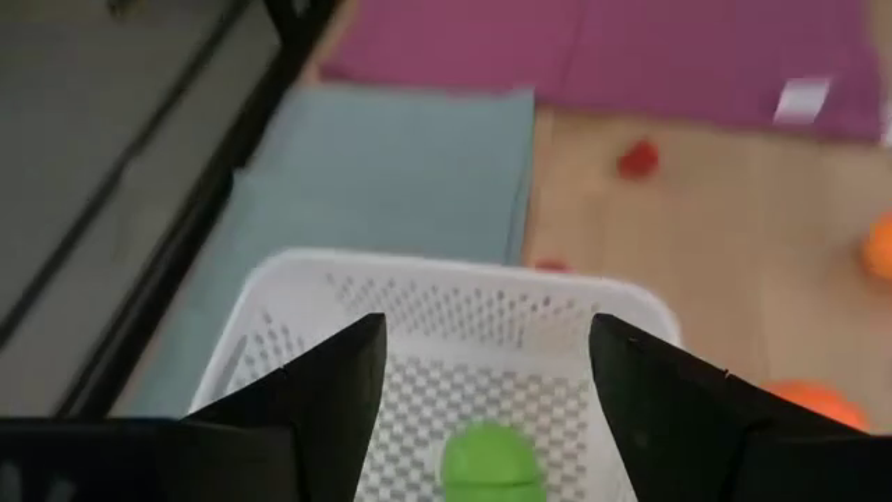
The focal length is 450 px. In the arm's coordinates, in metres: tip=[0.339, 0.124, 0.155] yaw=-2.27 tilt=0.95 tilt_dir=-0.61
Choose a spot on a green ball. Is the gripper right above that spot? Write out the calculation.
Green ball: at (491, 473)
Spot straight below the gripper: (504, 439)
Gap right in the picture: about -0.006 m
Gap up in the picture: about -0.014 m
Picture right, in the arm's axes = (cos(yaw), sin(yaw)) = (cos(-2.27), sin(-2.27)) = (-0.644, -0.765)
Picture up, in the arm's axes = (-sin(yaw), cos(yaw)) = (0.765, -0.644)
Move = gap right * picture right + gap up * picture up = -0.006 * (-0.644, -0.765) + (-0.014) * (0.765, -0.644) = (-0.007, 0.014) m
Target = tip + move = (0.339, 0.124) + (-0.007, 0.014) = (0.332, 0.138) m
Distance to move = sqrt((-0.007)^2 + 0.014^2) = 0.016 m
Lined up (within 0.02 m)? 0.016 < 0.02, so yes
